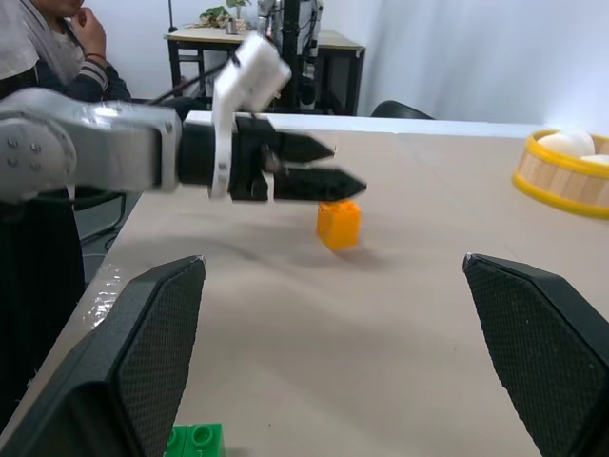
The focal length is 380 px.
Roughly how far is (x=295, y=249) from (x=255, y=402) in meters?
0.158

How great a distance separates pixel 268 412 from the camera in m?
0.212

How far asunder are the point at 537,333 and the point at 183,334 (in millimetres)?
73

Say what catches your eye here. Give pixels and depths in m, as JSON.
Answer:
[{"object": "person", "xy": [43, 43], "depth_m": 0.970}]

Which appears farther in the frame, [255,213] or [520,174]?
[520,174]

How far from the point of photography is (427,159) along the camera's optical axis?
599 millimetres

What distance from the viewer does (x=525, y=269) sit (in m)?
0.081

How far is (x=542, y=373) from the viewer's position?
0.230 ft

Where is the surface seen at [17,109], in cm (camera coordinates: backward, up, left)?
(-22.5, 7.3, 17.0)

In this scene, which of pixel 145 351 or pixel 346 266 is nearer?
pixel 145 351

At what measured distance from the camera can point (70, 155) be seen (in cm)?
24.1

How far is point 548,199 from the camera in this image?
1.612ft

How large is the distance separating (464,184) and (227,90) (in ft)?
1.279

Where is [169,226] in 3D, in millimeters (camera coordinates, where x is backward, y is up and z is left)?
(-371, 3, 127)

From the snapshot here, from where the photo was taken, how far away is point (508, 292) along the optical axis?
3.22 inches

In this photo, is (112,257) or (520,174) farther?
(520,174)

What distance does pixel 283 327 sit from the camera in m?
0.268
